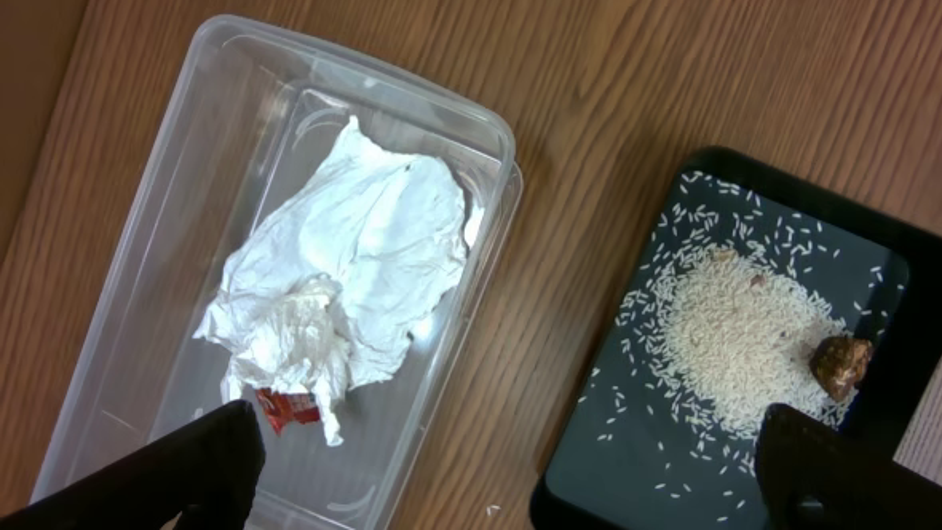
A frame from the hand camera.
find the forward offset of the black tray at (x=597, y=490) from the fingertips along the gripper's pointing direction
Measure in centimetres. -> 18.6 cm
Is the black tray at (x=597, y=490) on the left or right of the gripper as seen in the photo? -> right
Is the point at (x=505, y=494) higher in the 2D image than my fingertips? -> no
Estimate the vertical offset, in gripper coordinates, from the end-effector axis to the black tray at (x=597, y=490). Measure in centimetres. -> down by 24.0 cm
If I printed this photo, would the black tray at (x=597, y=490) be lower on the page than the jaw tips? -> yes
